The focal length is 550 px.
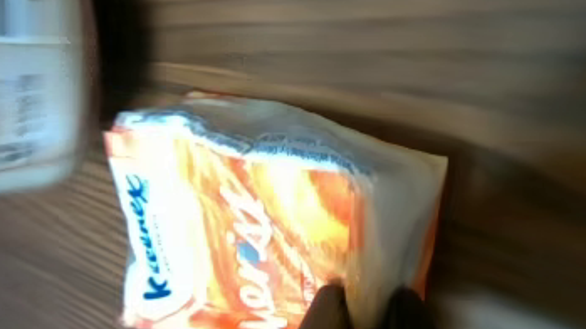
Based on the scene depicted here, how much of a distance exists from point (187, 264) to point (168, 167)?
0.86 inches

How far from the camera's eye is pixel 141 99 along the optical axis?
152mm

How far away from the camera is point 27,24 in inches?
4.76

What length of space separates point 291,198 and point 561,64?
0.05m

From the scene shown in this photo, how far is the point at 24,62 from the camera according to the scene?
122mm

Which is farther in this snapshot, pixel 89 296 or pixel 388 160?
pixel 89 296

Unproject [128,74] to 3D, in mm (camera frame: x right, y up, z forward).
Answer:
(-43, 24, 153)

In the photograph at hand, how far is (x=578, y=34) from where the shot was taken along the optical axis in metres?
0.08

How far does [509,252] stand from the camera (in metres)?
0.10

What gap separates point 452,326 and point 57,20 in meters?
0.10

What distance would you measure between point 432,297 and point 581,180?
0.04 metres

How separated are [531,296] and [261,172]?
0.05 m

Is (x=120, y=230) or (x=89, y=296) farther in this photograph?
(x=89, y=296)

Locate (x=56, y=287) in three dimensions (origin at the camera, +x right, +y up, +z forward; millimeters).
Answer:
(-81, -42, 209)

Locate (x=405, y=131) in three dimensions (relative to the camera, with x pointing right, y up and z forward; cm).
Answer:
(2.2, 0.6, 10.2)

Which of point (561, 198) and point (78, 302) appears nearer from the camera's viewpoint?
point (561, 198)

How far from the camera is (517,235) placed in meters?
0.09

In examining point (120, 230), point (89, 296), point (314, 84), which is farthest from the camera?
point (89, 296)

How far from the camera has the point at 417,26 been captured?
3.75 inches

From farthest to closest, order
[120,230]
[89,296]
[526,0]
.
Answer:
[89,296]
[120,230]
[526,0]

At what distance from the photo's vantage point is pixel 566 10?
3.07 inches

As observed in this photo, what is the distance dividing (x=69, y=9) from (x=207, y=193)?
0.05 metres

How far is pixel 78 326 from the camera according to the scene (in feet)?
0.67
